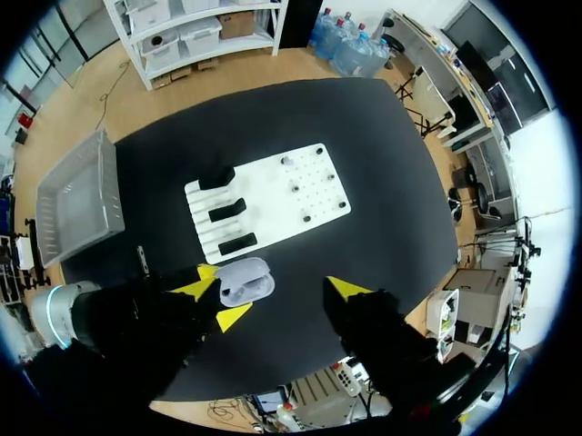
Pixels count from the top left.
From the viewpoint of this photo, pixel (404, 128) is 0.448 meters away.
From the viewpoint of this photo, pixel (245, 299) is 0.150 meters away.
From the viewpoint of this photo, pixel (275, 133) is 0.380 meters away.
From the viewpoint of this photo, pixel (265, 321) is 0.326 meters away.
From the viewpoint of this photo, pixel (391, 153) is 0.421 meters away.
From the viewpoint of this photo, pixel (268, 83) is 1.259 meters away.
